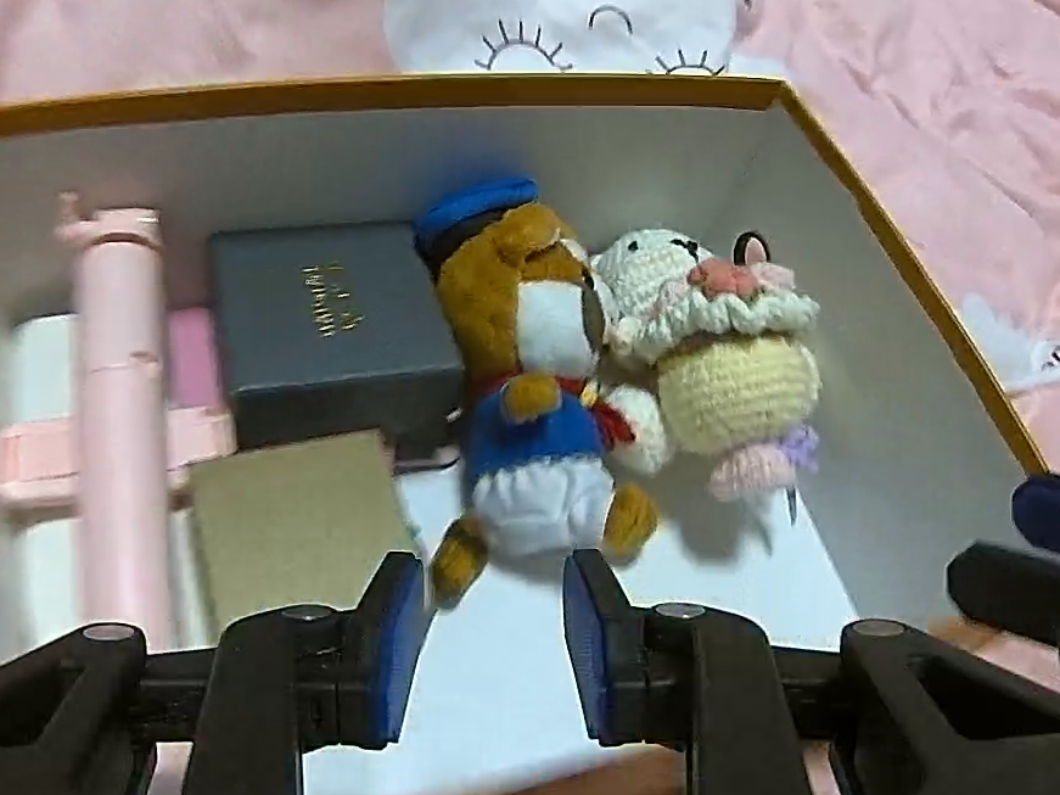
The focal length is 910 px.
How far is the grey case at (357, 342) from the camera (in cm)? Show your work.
Actual size ≈ 7.4 cm
Edge pixels: (221, 351), (450, 336)
Apparent size = √((450 - 221)² + (351 - 336)²) = 229 px
Depth = focal length × actual size / apparent size = 910 × 7.4 / 229 = 29.4 cm
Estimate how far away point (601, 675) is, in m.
0.10
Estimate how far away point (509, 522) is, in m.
0.29
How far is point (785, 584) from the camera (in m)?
0.33
